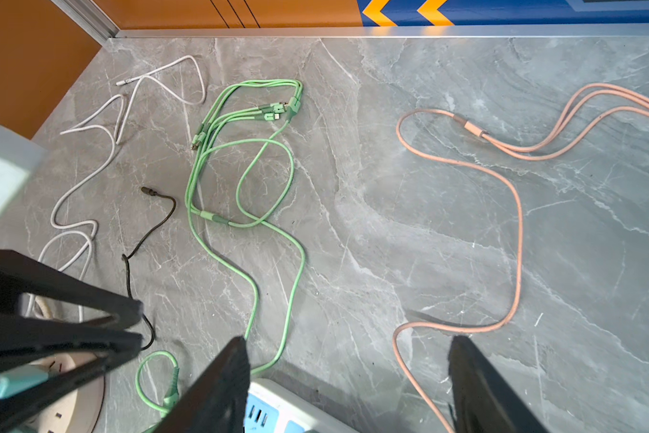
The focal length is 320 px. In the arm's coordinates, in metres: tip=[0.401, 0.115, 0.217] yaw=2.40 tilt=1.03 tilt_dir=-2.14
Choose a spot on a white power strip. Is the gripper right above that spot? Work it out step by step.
White power strip: at (281, 415)
Spot straight below the gripper: (417, 370)
Gap right in the image: about -0.106 m
Gap up in the image: about -0.029 m
Image right, in the arm's axes = (cos(yaw), sin(yaw)) = (cos(2.40), sin(2.40)) = (-0.737, 0.675)
Image up, in the arm's axes = (-sin(yaw), cos(yaw)) = (-0.675, -0.737)
Move = gap right * image right + gap up * image up = -0.106 * (-0.737, 0.675) + (-0.029) * (-0.675, -0.737) = (0.098, -0.050) m
New position = tip + move = (0.401, 0.115) + (0.098, -0.050) = (0.499, 0.065) m
Distance to move = sqrt(0.098^2 + (-0.050)^2) = 0.110 m
Lined up (within 0.02 m)? 0.110 >= 0.02, so no
